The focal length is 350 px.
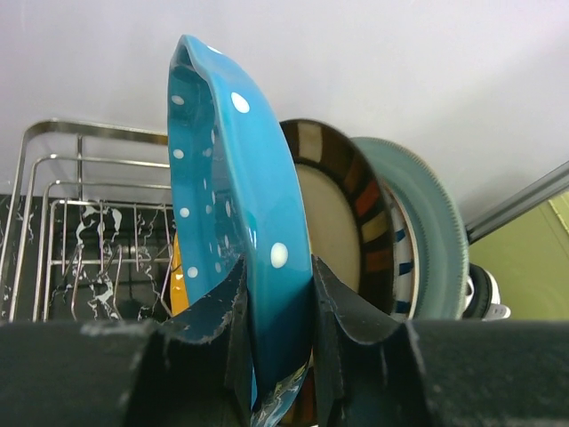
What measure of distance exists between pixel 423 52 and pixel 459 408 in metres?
0.33

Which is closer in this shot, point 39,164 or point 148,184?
point 39,164

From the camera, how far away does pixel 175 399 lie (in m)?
0.05

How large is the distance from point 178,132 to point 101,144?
0.395ft

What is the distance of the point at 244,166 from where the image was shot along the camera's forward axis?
0.10m

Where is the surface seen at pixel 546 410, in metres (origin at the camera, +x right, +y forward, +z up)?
(0.022, 0.029, -0.016)

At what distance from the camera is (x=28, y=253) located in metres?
0.31

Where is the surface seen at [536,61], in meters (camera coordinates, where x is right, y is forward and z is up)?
(0.246, 0.341, 0.154)

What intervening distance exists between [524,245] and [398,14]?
390 millimetres

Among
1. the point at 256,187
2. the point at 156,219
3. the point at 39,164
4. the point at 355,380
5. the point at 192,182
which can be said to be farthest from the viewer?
the point at 156,219

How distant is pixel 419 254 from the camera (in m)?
0.24

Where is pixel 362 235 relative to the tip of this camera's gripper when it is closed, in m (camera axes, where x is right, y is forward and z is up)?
(0.047, 0.065, 0.008)

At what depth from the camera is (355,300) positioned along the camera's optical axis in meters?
0.10

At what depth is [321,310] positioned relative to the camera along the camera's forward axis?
0.314 ft

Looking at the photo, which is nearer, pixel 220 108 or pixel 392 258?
pixel 220 108

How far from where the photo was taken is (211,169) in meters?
0.22

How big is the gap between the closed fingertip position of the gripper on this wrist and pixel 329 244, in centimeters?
9.0

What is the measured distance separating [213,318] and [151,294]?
285 mm

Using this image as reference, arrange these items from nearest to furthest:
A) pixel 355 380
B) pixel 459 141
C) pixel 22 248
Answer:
pixel 355 380 → pixel 22 248 → pixel 459 141

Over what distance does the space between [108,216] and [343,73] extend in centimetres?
27.0

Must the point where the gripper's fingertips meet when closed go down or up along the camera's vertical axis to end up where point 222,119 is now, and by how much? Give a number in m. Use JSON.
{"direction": "up", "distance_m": 0.050}

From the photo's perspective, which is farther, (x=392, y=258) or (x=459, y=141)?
(x=459, y=141)

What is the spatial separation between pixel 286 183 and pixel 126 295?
27.7cm

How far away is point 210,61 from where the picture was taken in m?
0.13

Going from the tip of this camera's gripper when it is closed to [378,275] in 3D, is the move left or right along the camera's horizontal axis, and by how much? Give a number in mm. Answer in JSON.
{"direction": "right", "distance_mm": 53}

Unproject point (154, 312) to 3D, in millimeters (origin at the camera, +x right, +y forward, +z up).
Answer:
(-127, 330, -91)

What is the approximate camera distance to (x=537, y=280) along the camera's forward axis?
0.46 metres
